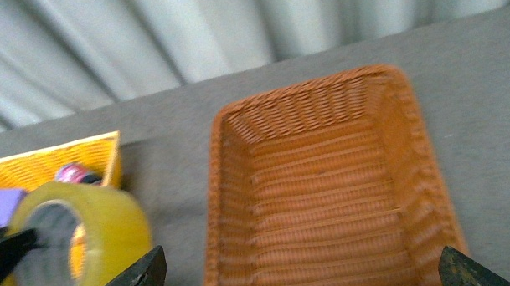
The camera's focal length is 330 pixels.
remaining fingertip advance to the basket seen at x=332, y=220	23.5 centimetres
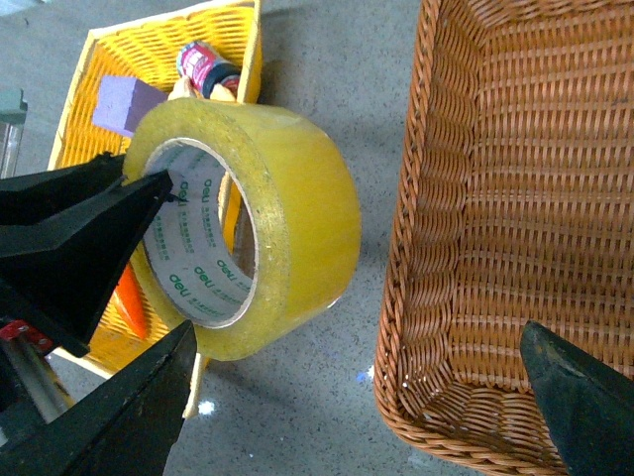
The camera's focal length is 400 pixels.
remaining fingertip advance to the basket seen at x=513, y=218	17.8 centimetres
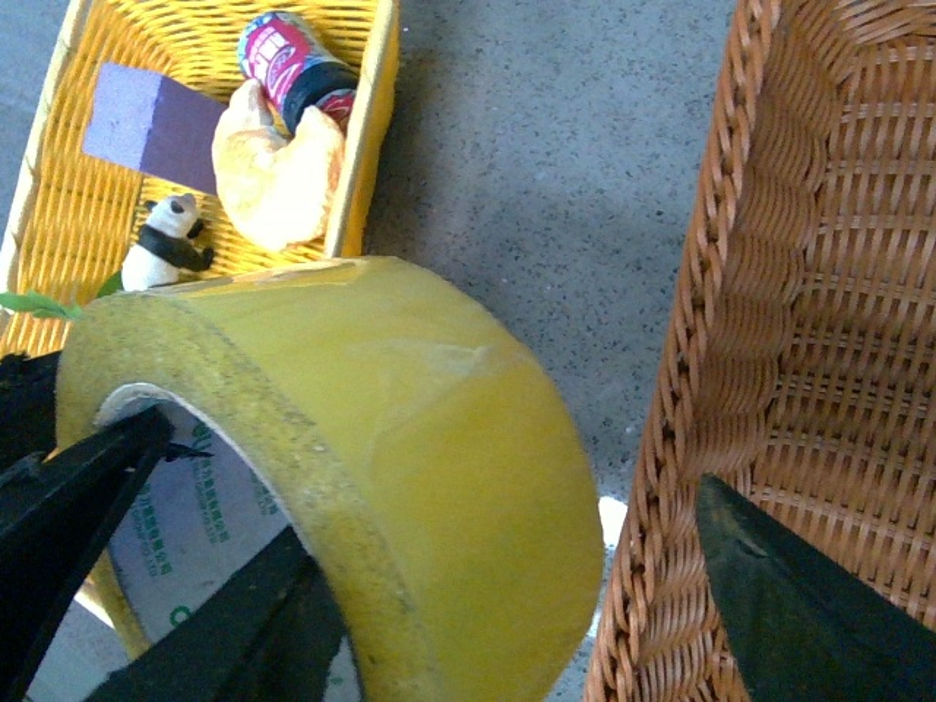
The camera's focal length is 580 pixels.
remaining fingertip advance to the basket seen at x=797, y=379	11.5 centimetres
